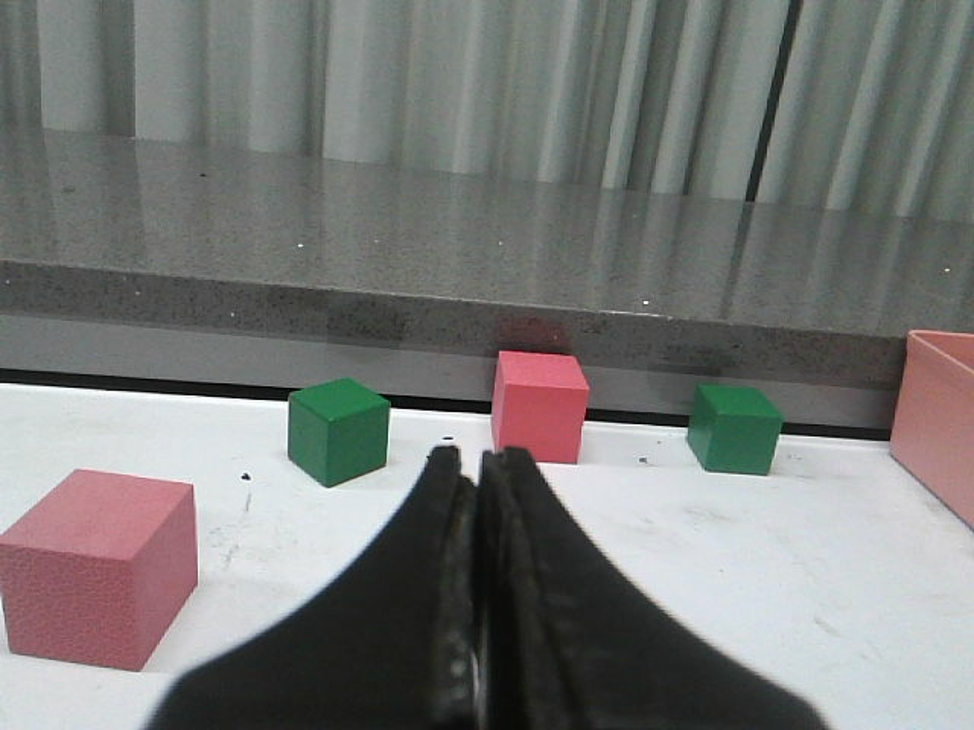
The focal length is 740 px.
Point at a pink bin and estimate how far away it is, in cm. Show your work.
Pixel: (932, 441)
Endpoints: (932, 332), (932, 490)
Size in pixels = 490 - 332 = 158 px
Actual size ≈ 12.2 cm
Distance = focal length · actual size / size in pixels = 740 · 12.2 / 158 = 57.1 cm
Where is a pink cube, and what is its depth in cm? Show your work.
Pixel: (99, 558)
Endpoints: (84, 662), (110, 473)
Size in pixels = √((110 - 84)² + (662 - 473)²) = 191 px
Actual size ≈ 8.3 cm
Distance = focal length · actual size / size in pixels = 740 · 8.3 / 191 = 32.2 cm
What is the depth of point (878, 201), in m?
1.211
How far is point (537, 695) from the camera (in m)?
0.062
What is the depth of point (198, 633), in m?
0.352
